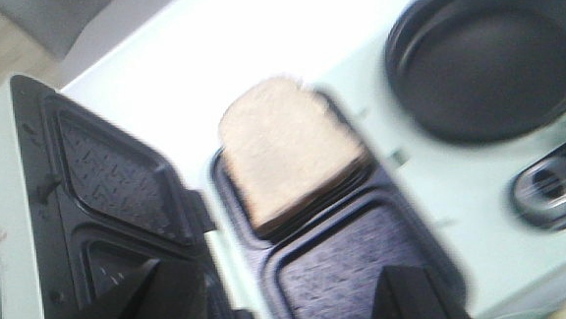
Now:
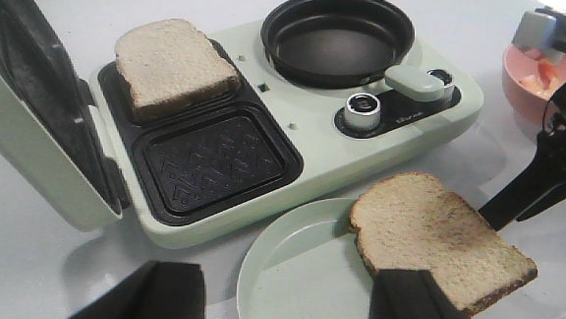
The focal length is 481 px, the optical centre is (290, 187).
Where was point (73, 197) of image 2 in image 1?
out of view
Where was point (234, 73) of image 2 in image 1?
[357, 152]
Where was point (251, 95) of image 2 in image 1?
[386, 176]
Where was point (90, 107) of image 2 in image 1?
[209, 235]
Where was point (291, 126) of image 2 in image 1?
[446, 221]
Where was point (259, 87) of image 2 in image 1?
[395, 156]
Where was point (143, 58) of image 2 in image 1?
[251, 145]
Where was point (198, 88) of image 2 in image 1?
[320, 182]
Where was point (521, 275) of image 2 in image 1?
out of view
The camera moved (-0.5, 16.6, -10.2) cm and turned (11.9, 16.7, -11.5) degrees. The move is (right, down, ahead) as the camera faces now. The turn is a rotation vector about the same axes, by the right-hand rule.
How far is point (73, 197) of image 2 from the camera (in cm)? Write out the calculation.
Same point in image 1: out of view, so can't triangulate
Estimated depth ≈ 30.9 cm
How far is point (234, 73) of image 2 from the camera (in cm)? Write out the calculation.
Same point in image 1: (357, 152)
Lens distortion: small
With the camera's turn undone = (357, 152) rotated by (-11.9, -16.7, 11.5) degrees = (212, 252)
Parallax in y = 252 − 73 = 179 px
Pixels from centre = 252 − 187 = 65 px
Depth = (focal length × move down − pixels from centre × move ahead) ÷ parallax = (481 × 16.6 − 65 × (-10.2)) ÷ 179 = (7984.6 − (-663)) ÷ 179 = 8647.6 ÷ 179 = 48.3 cm
